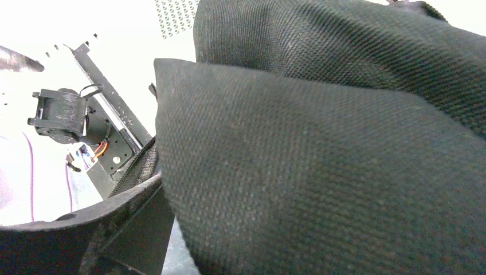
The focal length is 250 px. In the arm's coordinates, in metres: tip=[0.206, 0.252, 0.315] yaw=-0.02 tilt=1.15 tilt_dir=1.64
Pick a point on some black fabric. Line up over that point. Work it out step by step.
Black fabric: at (324, 180)
Going straight down, the gripper lands at: (244, 170)
Offset right in the image ≈ 0.037 m
Offset up in the image ≈ -0.016 m
Image right, in the arm's axes = (cos(yaw), sin(yaw)) = (cos(-0.02), sin(-0.02)) = (1.000, -0.020)
Image up, in the arm's axes = (-sin(yaw), cos(yaw)) = (0.020, 1.000)
Move = offset right × image right + offset up × image up = 0.037 × (1.000, -0.020) + (-0.016) × (0.020, 1.000) = (0.037, -0.017) m
Target = tip + move = (0.206, 0.252) + (0.037, -0.017) = (0.243, 0.235) m
Distance to move = √(0.037² + (-0.017)²) = 0.041 m
Lined up to begin with (within 0.02 m)? 0.041 ≥ 0.02, so no
